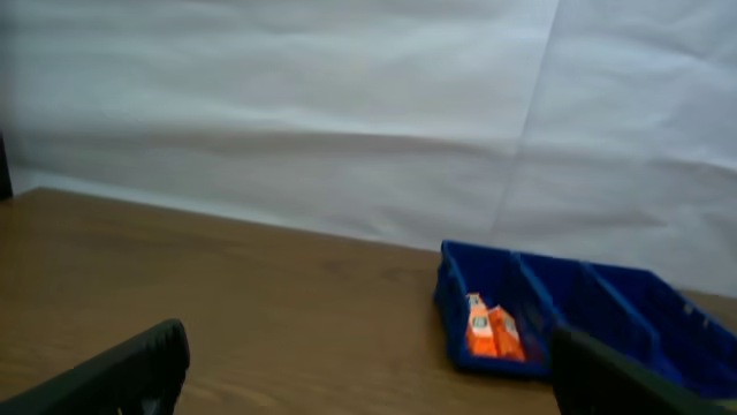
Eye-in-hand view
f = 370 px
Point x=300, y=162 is 11.9 cm above the tabletop.
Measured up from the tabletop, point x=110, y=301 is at 0.0 cm.
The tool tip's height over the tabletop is 22.1 cm.
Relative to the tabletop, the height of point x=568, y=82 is 30.3 cm.
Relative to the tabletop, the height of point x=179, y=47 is 26.3 cm.
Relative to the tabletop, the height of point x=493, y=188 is 13.1 cm.
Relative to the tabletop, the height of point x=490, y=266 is 5.9 cm.
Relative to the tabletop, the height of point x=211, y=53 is 26.2 cm.
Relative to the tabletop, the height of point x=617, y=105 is 28.3 cm.
